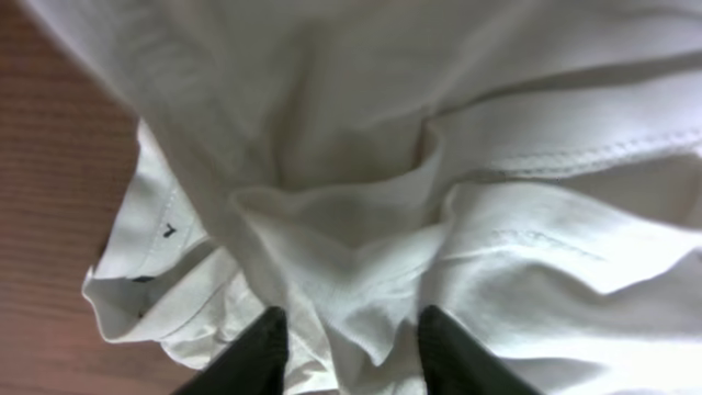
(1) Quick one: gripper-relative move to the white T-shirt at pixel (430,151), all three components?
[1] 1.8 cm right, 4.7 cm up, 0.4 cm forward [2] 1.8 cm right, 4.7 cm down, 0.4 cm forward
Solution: [1]
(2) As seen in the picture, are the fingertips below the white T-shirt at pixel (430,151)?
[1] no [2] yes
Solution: [2]
